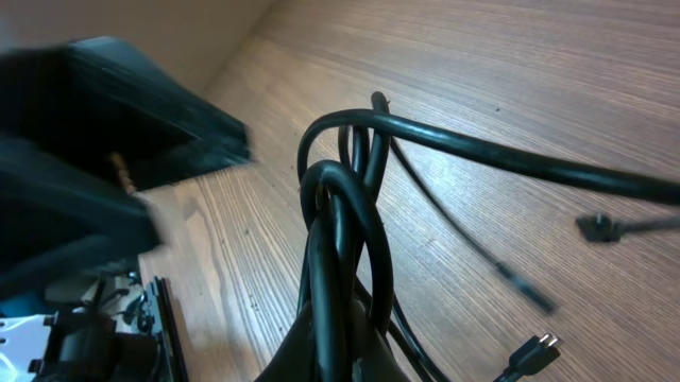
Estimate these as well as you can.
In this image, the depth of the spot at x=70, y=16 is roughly 68 cm.
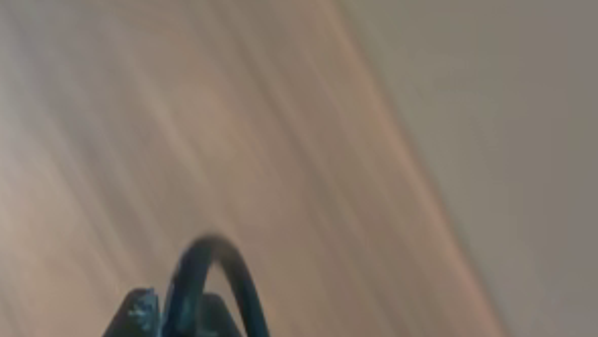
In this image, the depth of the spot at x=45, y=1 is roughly 36 cm.
